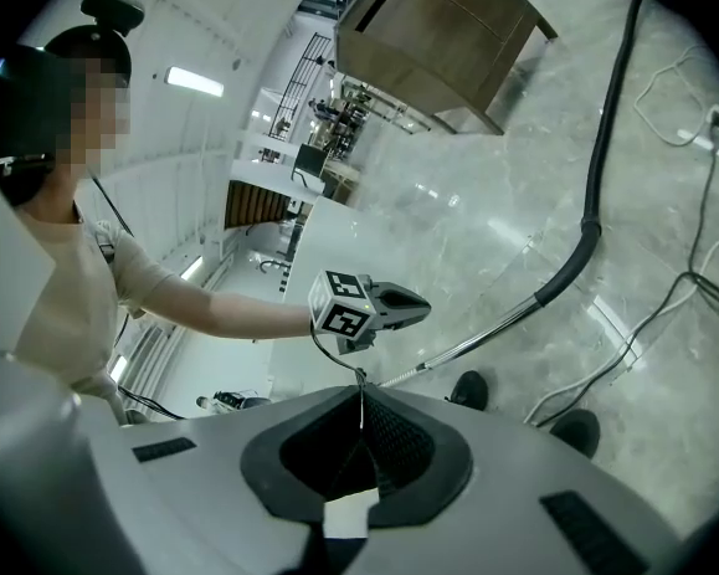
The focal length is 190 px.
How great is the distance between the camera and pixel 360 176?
3.215 metres

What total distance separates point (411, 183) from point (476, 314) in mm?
1100

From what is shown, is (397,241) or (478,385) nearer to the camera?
(478,385)

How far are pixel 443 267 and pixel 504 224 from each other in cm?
28.8

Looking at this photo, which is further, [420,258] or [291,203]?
[291,203]

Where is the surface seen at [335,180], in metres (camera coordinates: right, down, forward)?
(-0.476, -2.160, 3.516)

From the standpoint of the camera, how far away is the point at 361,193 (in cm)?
269.6

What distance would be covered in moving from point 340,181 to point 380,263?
318.8 cm

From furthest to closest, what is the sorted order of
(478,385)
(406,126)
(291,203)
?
(291,203), (406,126), (478,385)

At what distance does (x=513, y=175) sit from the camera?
0.494 meters

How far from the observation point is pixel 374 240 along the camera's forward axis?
1.076 metres

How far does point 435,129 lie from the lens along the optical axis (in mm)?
1110

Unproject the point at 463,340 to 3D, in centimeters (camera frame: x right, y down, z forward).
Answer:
(33.6, 17.0, 54.5)

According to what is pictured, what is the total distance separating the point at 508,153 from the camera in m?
0.519

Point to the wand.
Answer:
[483, 342]

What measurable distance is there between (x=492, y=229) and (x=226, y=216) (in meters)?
5.240

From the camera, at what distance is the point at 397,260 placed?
40.75 inches

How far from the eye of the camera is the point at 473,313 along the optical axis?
1.783 ft

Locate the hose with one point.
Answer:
[594,190]
